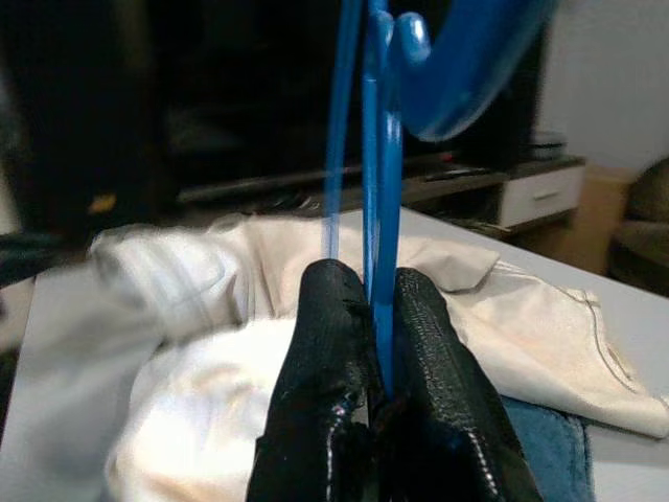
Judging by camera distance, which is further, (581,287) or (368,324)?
(581,287)

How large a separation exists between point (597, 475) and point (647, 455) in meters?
0.045

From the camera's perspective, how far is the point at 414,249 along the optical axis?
457 millimetres

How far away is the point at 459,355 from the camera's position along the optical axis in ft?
0.219

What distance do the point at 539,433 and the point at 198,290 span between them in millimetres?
281

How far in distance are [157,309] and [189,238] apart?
0.233ft

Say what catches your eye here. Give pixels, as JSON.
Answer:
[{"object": "blue plastic hanger", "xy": [390, 210]}]

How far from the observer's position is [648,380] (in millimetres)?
367

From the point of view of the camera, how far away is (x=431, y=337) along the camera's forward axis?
0.226 feet

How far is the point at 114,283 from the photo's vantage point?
34.8 centimetres

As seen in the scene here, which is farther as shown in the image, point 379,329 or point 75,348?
point 75,348

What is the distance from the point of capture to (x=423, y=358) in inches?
2.59

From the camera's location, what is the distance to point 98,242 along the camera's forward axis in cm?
36.9

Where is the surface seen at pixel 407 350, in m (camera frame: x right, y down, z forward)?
(0.012, 0.017, 0.069)

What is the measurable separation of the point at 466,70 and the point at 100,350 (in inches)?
19.65

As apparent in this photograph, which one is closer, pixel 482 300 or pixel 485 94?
pixel 485 94

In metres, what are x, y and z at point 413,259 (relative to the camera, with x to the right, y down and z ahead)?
(0.082, 0.015, 0.445)

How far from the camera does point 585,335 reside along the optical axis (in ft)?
1.395
